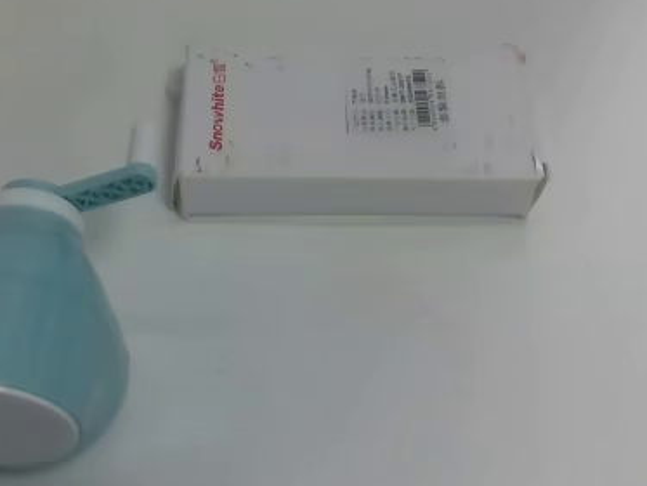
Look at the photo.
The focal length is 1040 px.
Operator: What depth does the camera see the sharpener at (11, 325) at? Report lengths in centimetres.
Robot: roughly 31.7 centimetres
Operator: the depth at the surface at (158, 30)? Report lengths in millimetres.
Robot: roughly 513 millimetres
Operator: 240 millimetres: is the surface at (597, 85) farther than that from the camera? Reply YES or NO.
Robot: YES
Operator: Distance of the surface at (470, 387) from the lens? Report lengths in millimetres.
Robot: roughly 409 millimetres
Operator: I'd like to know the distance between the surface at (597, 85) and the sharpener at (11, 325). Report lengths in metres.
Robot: roughly 0.309 metres
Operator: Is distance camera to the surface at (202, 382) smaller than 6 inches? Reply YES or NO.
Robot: NO
